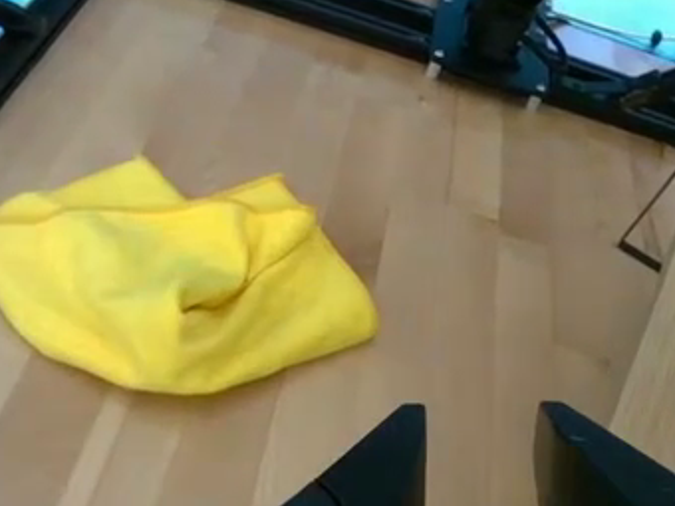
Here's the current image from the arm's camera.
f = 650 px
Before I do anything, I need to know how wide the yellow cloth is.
Around 0.200 metres
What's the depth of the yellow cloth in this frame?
Around 0.348 metres
